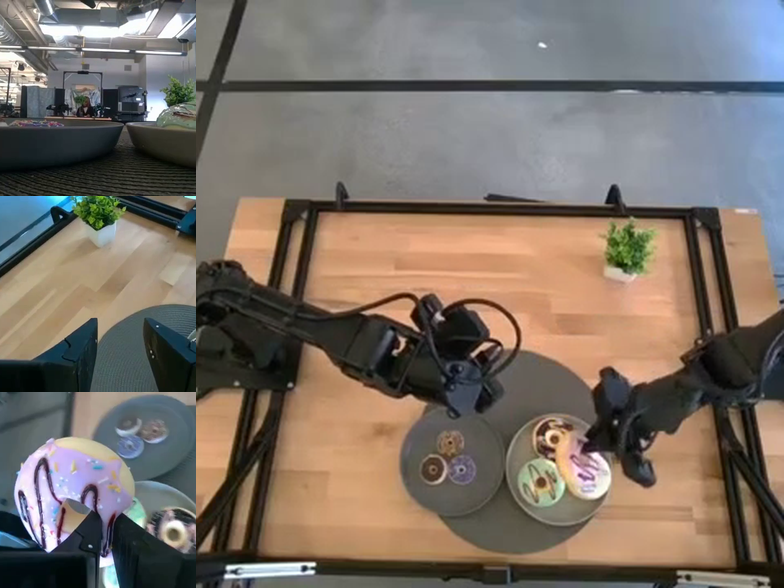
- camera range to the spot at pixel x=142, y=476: 33 cm
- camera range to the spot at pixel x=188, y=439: 32 cm
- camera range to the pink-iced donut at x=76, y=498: 10 cm
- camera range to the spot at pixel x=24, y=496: 11 cm
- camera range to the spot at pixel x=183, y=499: 27 cm
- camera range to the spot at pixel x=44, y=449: 11 cm
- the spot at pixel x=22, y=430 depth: 189 cm
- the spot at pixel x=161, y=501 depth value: 30 cm
